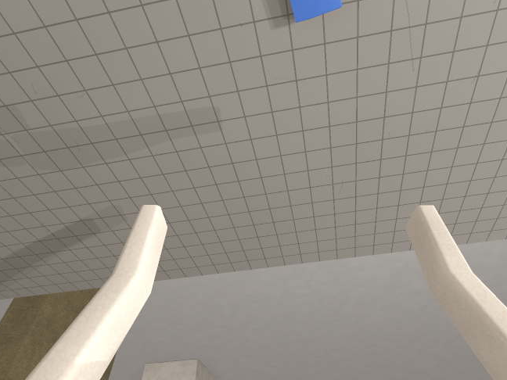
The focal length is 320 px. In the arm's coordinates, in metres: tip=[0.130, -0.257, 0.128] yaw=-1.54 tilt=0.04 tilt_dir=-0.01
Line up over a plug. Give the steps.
Plug: pixel (316, 0)
Going straight down, the gripper lands at: (278, 100)
Offset right in the picture ≈ 0.014 m
Offset up in the picture ≈ 0.049 m
Picture right, in the arm's axes = (cos(yaw), sin(yaw)) = (cos(-1.54), sin(-1.54)) = (0.031, -1.000)
Picture up, in the arm's axes = (-sin(yaw), cos(yaw)) = (1.000, 0.031)
Move = offset right · picture right + offset up · picture up = 0.014 · (0.031, -1.000) + 0.049 · (1.000, 0.031) = (0.049, -0.012) m
New position = tip + move = (0.130, -0.257) + (0.049, -0.012) = (0.179, -0.269) m
Length of the move = √(0.049² + (-0.012)²) = 0.050 m
Already lined up (within 0.02 m)? 0.050 ≥ 0.02, so no
